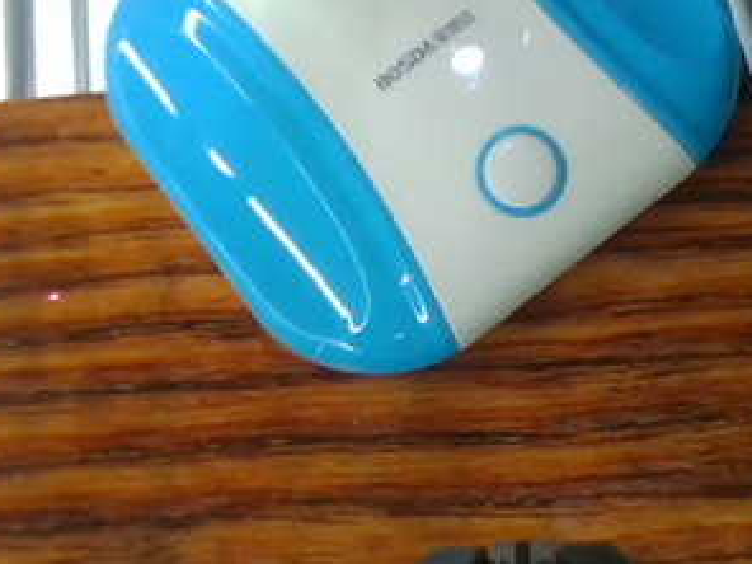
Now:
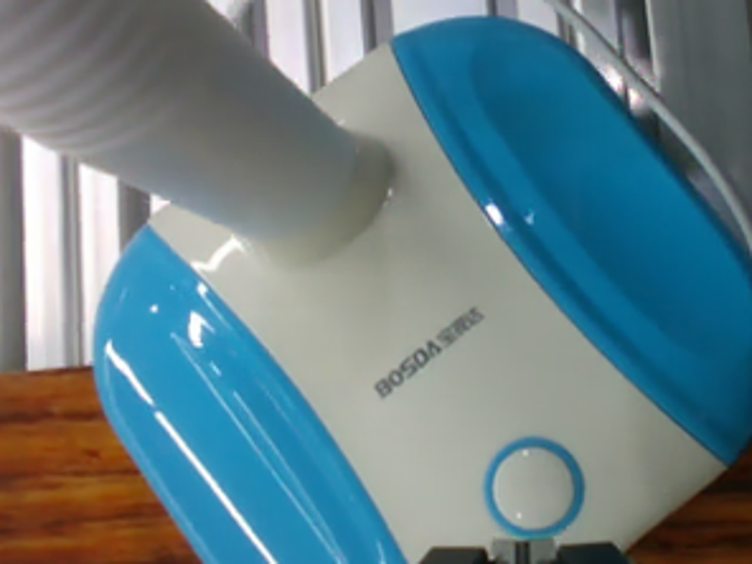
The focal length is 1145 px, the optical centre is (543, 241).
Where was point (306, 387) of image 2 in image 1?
[308, 81]
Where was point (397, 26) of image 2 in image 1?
out of view
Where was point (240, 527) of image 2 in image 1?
[246, 212]
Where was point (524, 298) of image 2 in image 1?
[511, 2]
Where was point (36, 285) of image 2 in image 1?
[44, 21]
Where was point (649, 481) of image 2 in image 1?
[626, 166]
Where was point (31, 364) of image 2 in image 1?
[39, 93]
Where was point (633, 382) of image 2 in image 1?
[612, 77]
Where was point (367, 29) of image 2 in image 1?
out of view
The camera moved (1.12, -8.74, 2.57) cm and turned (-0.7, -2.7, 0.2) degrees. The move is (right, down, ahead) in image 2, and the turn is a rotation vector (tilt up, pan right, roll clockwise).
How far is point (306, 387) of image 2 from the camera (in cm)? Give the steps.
In image 1: (308, 81)
Lens distortion: small
With the camera's turn undone = (308, 81) rotated by (0.7, 2.7, -0.2) degrees = (363, 69)
Parallax in y = 69 - 387 = -318 px
Pixels from centre = 69 - 241 = -172 px
Depth = (focal length · move down - pixels from centre · move ahead) / parallax = (1145 · (-8.74) - (-172) · 2.57) / (-318) = (-10007.3 - (-442.04)) / (-318) = -9565.26 / (-318) = 30.1 cm
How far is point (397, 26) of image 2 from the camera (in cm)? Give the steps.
In image 1: out of view, so can't triangulate
Estimated depth ≈ 35.4 cm
